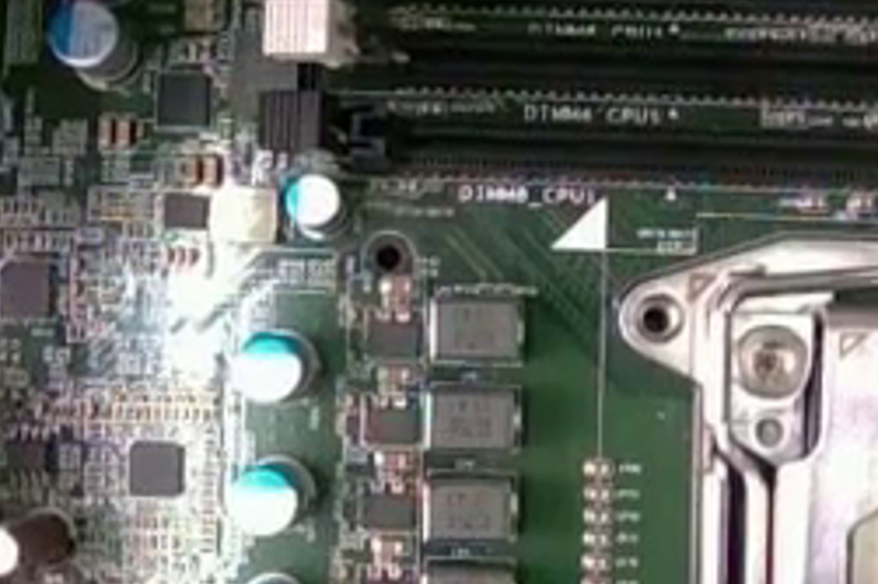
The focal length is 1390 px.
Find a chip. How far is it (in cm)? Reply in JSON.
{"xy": [473, 326], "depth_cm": 16.1}
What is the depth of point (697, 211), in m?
0.165
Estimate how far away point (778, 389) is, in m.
0.159
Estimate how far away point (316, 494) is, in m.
0.164
